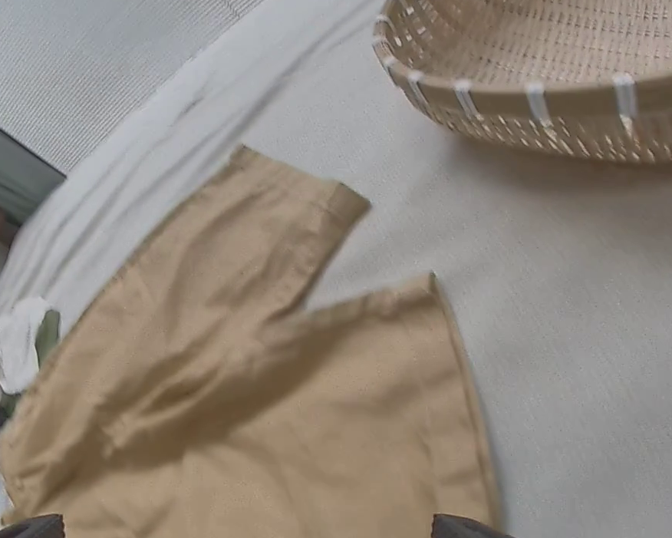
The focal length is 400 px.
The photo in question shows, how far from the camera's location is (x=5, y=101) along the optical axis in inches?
39.17

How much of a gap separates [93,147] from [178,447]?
4.262ft

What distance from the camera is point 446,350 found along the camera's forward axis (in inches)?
7.51

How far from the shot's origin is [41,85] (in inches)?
39.69

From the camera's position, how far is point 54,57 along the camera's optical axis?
0.971 meters

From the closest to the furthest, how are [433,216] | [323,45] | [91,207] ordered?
[433,216] → [323,45] → [91,207]

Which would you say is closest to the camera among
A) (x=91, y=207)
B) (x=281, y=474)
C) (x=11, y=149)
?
(x=281, y=474)

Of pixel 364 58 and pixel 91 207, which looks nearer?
pixel 364 58

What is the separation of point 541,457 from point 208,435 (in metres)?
0.190

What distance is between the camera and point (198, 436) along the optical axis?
23.1 centimetres

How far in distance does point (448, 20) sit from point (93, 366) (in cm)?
46.1

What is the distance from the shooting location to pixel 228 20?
1.063 m

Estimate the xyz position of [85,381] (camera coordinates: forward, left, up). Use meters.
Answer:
(0.350, 0.261, -0.116)

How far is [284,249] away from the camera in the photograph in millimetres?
284

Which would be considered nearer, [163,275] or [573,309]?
[573,309]

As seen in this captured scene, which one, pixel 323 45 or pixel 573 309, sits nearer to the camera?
pixel 573 309

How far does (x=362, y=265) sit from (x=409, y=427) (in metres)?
0.106

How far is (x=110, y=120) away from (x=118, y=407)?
1.208 meters

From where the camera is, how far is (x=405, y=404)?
18.7 centimetres

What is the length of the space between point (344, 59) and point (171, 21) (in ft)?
2.974

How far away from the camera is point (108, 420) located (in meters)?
0.259

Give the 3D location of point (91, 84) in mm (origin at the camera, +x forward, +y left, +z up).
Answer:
(1056, 738, 616)

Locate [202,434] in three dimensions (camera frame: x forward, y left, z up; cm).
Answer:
(23.1, 8.4, -10.6)
